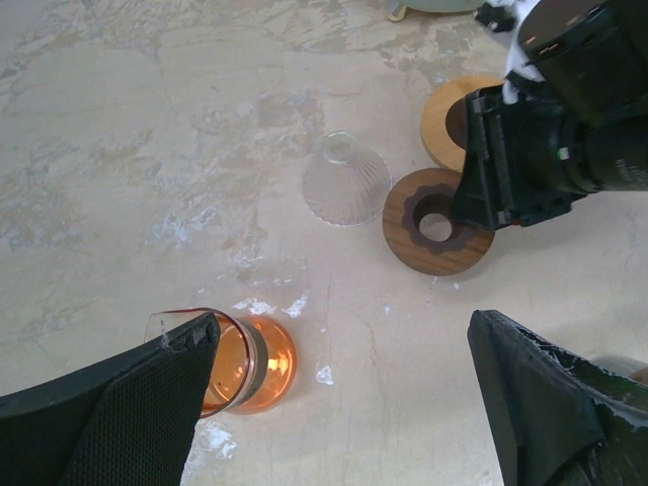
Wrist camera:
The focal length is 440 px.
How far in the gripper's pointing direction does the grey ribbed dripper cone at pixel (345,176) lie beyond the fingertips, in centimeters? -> 28.1
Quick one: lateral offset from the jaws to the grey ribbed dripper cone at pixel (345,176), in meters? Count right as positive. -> -0.023
